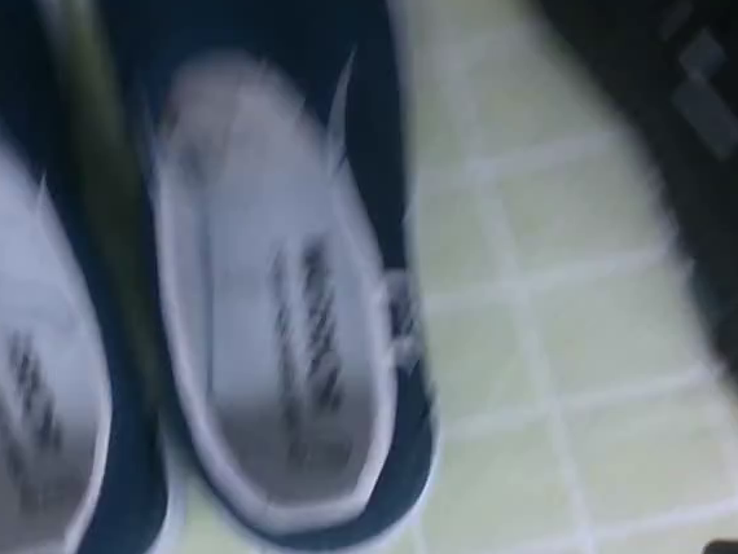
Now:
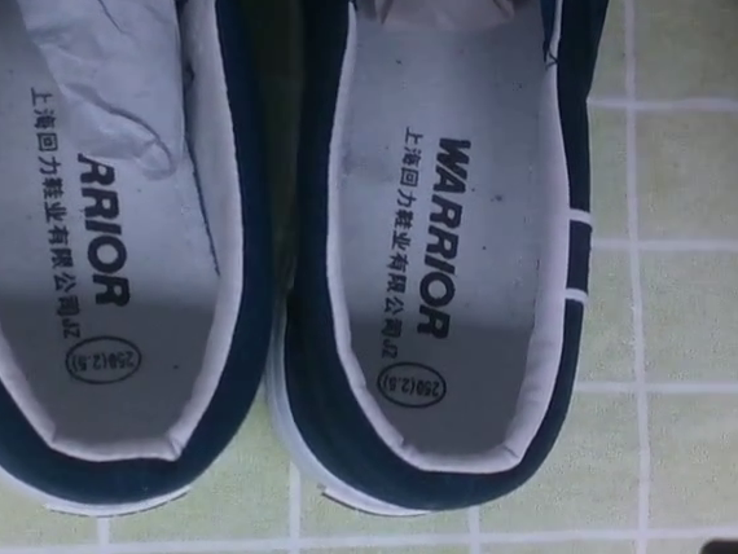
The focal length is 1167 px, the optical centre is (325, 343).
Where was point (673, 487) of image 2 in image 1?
[605, 488]
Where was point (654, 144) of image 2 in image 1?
[519, 188]
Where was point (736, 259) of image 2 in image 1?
[619, 270]
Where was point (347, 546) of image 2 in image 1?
out of view
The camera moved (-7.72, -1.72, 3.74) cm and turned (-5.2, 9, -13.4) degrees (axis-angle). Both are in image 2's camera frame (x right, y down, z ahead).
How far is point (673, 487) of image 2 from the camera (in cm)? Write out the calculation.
Same point in image 1: (605, 488)
Lens distortion: small
With the camera's turn undone = (605, 488) rotated by (5.2, -9, 13.4) degrees = (389, 418)
Disparity in x = 389 - 673 = -284 px
Pixels from centre = 389 - 325 = 64 px
Depth = (focal length × move right - pixels from centre × move ahead) / disparity = (1167 × (-7.72) - 64 × 3.74) / (-284) = (-9009.24 - 239.36) / (-284) = -9248.6 / (-284) = 32.6 cm
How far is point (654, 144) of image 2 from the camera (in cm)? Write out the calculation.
Same point in image 1: (519, 188)
Lens distortion: small
With the camera's turn undone = (519, 188) rotated by (5.2, -9, 13.4) degrees = (380, 111)
Disparity in x = 380 - 654 = -274 px
Pixels from centre = 380 - 325 = 55 px
Depth = (focal length × move right - pixels from centre × move ahead) / disparity = (1167 × (-7.72) - 55 × 3.74) / (-274) = (-9009.24 - 205.7) / (-274) = -9214.94 / (-274) = 33.6 cm
